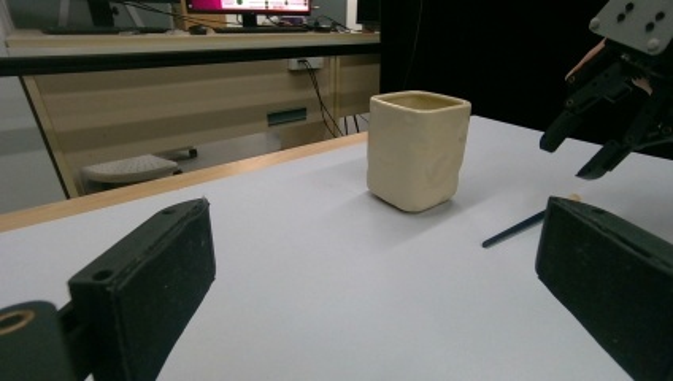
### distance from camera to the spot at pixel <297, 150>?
roughly 59.0 centimeters

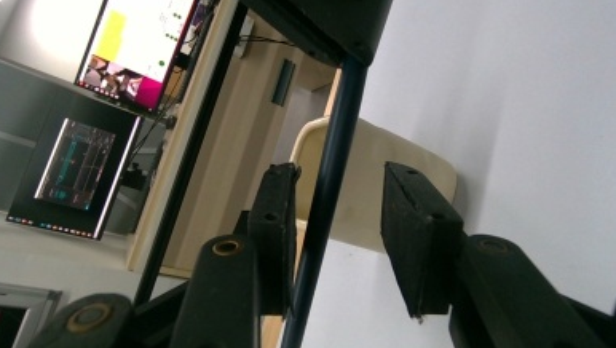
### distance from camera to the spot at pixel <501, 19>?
roughly 27.6 centimeters

